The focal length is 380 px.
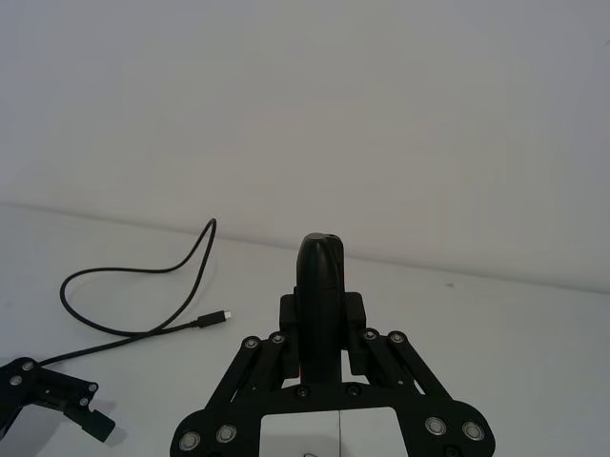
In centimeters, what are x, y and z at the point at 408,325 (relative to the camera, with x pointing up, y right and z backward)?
(-10.5, 11.0, -40.5)

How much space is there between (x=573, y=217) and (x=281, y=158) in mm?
409

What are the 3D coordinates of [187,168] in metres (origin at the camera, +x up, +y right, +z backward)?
(0.097, -0.191, -0.598)

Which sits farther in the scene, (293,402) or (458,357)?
(458,357)

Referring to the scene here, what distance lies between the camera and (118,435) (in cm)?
28.3

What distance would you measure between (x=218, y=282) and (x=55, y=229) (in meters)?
0.32

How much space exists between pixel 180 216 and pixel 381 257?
0.34 metres

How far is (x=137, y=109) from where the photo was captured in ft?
1.87

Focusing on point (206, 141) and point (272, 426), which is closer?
point (272, 426)

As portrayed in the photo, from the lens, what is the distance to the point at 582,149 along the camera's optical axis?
0.46 m

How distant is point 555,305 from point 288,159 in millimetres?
392

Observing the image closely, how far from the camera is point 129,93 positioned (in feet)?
1.84

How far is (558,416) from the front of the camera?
307mm

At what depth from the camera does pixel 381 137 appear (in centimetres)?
51.0

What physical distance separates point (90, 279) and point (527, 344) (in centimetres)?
50.8

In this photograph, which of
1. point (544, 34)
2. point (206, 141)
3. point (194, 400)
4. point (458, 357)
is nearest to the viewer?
point (194, 400)

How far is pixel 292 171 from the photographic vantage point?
0.56 meters

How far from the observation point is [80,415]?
0.25 m

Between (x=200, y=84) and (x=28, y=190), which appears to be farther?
(x=28, y=190)

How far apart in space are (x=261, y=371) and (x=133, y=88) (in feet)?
1.82

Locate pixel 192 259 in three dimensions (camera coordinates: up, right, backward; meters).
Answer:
(-0.044, -0.161, -0.527)

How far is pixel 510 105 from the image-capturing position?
0.46m

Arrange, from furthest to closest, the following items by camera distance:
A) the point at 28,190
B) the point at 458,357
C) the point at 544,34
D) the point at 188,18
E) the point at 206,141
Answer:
the point at 28,190
the point at 206,141
the point at 188,18
the point at 544,34
the point at 458,357
